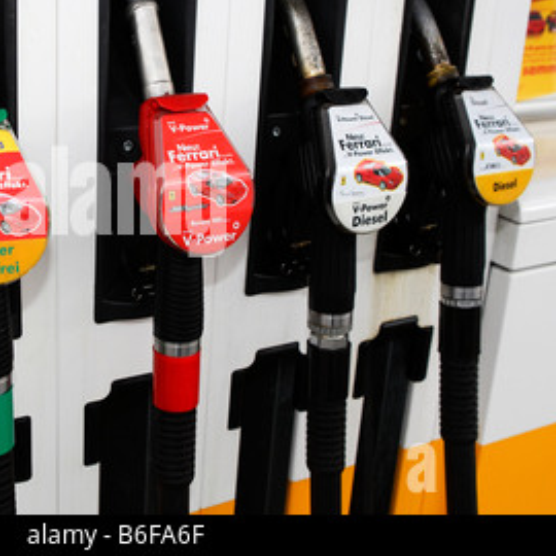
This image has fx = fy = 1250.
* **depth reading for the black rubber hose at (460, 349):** 5 ft
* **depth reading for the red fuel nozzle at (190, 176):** 4 ft
